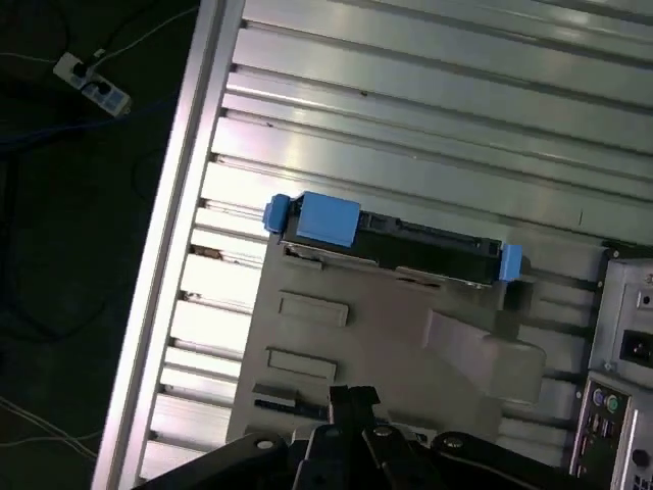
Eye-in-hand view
Input: Say the depth of the spot at pixel (x=599, y=249). (in cm)
Output: 34.5cm
Input: How long would a straight line from the spot at pixel (x=599, y=249) to the spot at pixel (x=260, y=64) be in cm?
Output: 33.3cm
Input: How much is the distance from the spot at pixel (x=89, y=129) to the spot at pixel (x=424, y=330) in cm?
Output: 122.1cm
Input: What distance is the spot at pixel (x=89, y=129) from the camera at in cm?
Output: 117.9cm
Input: I'm wondering how far the spot at pixel (x=566, y=255) is from the spot at pixel (x=149, y=426). (in cm)
Output: 38.2cm
Input: Please tell me the depth of the spot at pixel (x=424, y=330) as seen from the camera. (in cm)
Output: 33.2cm
